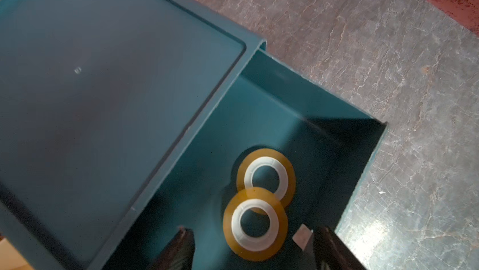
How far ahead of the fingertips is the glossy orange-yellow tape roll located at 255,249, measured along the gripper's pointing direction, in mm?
38 mm

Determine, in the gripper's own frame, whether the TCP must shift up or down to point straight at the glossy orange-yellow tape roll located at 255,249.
down

